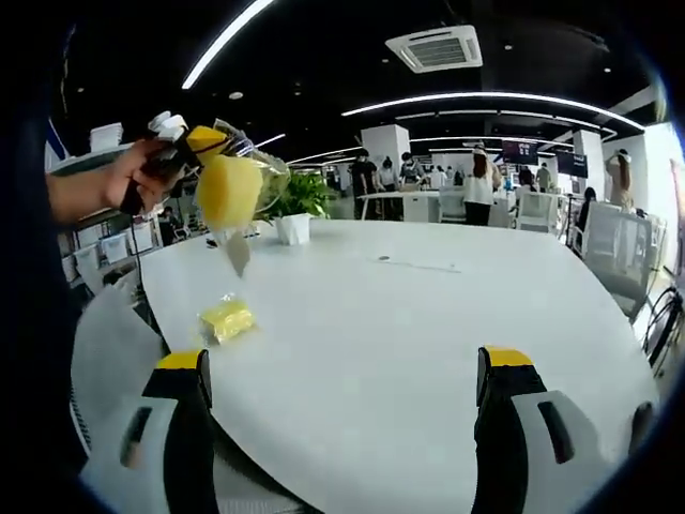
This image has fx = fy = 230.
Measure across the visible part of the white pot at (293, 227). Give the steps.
Actual span ≈ 13.5 cm
Opposite edges: (278, 232), (308, 227)
Apparent span = sqrt((308 - 278)^2 + (232 - 227)^2) = 30 px
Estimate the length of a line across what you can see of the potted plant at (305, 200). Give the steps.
Actual span ≈ 30.6 cm
Opposite edges: (279, 237), (321, 179)
Apparent span = sqrt((321 - 279)^2 + (237 - 179)^2) = 72 px
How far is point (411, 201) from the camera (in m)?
3.131
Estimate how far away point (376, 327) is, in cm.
36.4
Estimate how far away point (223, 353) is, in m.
0.311
